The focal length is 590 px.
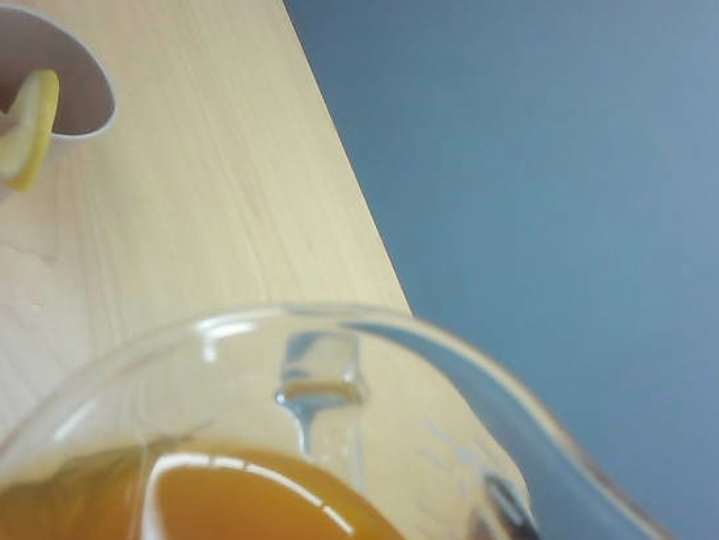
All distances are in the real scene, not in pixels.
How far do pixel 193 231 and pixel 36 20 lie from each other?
0.600ft

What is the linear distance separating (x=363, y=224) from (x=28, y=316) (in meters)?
0.383

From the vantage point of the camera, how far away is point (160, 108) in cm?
48.3

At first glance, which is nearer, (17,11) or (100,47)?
(17,11)

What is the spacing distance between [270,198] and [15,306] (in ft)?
0.836

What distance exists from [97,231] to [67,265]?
0.113 feet

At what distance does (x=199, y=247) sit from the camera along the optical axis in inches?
17.68

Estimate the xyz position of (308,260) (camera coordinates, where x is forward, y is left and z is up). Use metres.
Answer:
(0.546, 0.047, 0.009)

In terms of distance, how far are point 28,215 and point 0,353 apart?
87 mm

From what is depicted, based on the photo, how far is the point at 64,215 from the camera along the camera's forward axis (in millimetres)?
373

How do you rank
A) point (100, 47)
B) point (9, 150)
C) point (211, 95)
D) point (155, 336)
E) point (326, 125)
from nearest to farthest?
point (9, 150) → point (155, 336) → point (100, 47) → point (211, 95) → point (326, 125)

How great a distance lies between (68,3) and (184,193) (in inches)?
6.49

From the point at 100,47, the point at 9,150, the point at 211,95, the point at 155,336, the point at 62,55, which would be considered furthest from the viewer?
the point at 211,95

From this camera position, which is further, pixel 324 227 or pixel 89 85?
pixel 324 227

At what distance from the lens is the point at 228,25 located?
0.621 m

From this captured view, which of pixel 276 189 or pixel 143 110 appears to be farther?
pixel 276 189

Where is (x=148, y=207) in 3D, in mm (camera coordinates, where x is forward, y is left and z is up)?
(427, 148, 44)

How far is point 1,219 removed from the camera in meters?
0.341

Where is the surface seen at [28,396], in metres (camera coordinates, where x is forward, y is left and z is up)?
(0.310, 0.167, -0.064)

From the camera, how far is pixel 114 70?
0.464 meters

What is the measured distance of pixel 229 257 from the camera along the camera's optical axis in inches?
18.47

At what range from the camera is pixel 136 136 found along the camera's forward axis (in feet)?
1.476

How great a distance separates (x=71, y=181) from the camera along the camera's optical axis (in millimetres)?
388
